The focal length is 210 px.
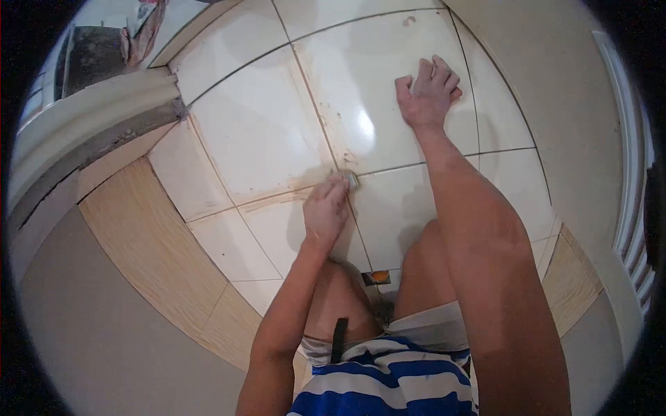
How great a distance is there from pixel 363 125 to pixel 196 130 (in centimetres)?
40.2

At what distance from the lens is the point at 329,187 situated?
0.38 metres

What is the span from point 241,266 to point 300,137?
1.680 ft

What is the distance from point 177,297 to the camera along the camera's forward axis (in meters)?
0.52

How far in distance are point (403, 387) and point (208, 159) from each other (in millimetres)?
607

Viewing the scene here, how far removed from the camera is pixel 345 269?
524mm

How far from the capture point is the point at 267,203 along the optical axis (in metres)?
0.52

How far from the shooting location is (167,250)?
52.6cm

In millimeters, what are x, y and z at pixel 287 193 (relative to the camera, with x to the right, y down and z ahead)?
(-110, -52, 489)

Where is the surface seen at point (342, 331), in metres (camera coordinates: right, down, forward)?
(0.018, 0.256, 0.425)

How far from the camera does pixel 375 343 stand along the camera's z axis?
1.196ft

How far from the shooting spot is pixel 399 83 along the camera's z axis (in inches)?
11.65

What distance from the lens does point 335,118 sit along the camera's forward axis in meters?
0.37

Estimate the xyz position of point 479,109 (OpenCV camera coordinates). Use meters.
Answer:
(0.277, -0.204, 0.301)

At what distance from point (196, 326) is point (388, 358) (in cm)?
64.0

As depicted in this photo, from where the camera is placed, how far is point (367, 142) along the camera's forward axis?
391mm
